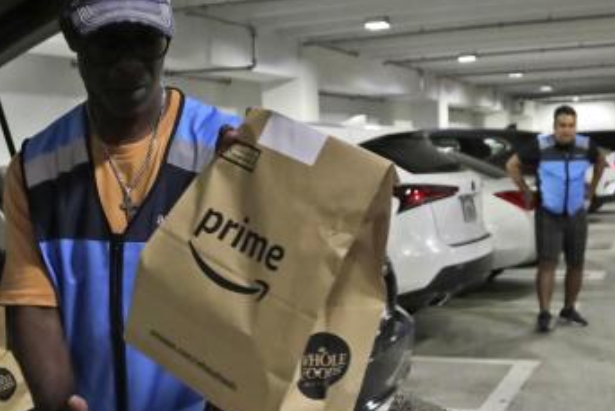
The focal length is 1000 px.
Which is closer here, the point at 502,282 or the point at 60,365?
the point at 60,365

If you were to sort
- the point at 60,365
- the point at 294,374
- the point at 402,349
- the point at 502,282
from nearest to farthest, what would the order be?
the point at 294,374 → the point at 60,365 → the point at 402,349 → the point at 502,282

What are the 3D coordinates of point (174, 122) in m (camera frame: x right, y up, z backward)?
(-0.23, 0.14, -1.72)

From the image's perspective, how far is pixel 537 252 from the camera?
324 inches

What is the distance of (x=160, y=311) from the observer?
1.40 meters

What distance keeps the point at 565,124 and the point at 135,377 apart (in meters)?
6.81

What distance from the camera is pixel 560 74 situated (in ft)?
99.0

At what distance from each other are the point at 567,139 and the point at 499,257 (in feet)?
4.57

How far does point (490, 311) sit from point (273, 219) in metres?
7.66

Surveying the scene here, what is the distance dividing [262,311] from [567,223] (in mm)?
6837

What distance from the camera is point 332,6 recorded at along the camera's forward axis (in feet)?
48.5

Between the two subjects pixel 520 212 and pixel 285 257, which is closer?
pixel 285 257

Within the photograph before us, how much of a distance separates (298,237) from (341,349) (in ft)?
0.55

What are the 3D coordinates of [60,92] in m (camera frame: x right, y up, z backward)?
(-3.50, 1.61, -13.95)

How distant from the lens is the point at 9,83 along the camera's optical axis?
12.7 meters

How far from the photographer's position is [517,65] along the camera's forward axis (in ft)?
86.1

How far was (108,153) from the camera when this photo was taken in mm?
1725

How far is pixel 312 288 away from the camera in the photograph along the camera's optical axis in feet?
4.41

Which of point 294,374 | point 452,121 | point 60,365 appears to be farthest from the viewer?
point 452,121

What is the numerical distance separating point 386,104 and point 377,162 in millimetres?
26546

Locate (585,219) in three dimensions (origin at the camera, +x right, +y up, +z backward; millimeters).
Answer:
(2088, -129, -8049)

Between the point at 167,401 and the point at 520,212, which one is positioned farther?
the point at 520,212

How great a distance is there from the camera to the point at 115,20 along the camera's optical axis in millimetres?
1532
